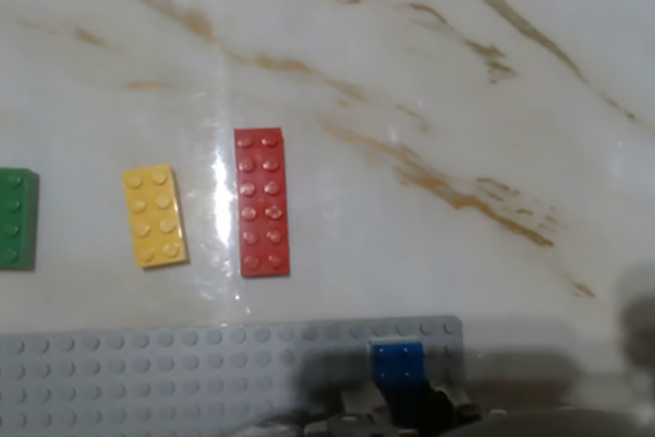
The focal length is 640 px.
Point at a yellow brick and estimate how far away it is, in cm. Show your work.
Position in the image: (156, 225)
Opposite edges: (146, 167), (162, 265)
Span in the image = sqrt((162 - 146)^2 + (265 - 167)^2) = 99 px
Actual span ≈ 3.3 cm
Depth = focal length * actual span / span in the image = 640 * 3.3 / 99 = 21.3 cm
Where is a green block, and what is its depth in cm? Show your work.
Position in the image: (7, 184)
Opposite edges: (3, 267), (9, 168)
Span in the image = sqrt((9 - 3)^2 + (267 - 168)^2) = 99 px
Actual span ≈ 3.2 cm
Depth = focal length * actual span / span in the image = 640 * 3.2 / 99 = 20.7 cm
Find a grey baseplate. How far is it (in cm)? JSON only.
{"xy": [36, 419], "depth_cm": 20.9}
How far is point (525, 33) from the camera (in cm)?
22.3
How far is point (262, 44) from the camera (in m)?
0.220
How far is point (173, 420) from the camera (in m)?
0.211
